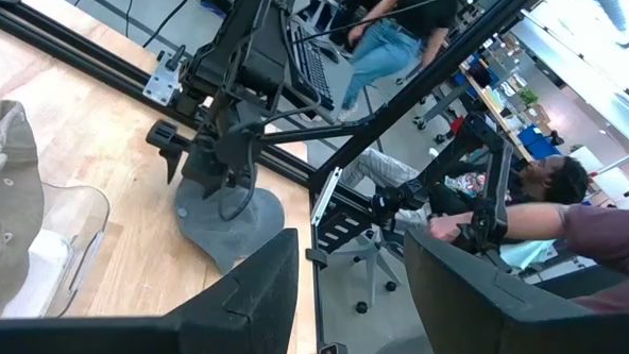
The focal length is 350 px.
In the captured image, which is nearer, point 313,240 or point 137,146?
point 137,146

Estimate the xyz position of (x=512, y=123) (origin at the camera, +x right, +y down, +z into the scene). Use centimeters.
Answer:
(209.0, -56.1, 360.6)

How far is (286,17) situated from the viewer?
1.688ft

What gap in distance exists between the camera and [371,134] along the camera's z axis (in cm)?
79.2

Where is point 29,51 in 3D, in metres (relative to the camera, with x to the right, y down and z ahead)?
(-0.494, -0.217, 0.591)

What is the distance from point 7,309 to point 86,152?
0.842 ft

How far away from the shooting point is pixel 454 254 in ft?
0.27

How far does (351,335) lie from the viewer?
1850mm

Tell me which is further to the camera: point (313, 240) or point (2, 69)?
point (313, 240)

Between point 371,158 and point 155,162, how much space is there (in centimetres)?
129.3

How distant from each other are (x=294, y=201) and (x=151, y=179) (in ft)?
1.11

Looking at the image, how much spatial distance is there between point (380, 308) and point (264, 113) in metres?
1.96

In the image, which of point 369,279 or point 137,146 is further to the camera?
point 369,279

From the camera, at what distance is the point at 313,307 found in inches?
26.46

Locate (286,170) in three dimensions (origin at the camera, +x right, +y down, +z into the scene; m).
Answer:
(-0.071, -0.016, 0.867)

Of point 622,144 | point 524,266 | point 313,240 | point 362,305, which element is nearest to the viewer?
point 313,240

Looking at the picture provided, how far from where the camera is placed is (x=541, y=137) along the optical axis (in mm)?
3315

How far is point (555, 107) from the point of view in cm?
474.8

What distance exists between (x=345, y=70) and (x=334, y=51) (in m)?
0.11

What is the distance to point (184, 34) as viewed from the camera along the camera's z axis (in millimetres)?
2589

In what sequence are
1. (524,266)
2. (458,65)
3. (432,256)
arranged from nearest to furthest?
(432,256) < (458,65) < (524,266)

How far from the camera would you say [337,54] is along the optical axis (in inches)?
58.79

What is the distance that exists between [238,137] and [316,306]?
1.297ft
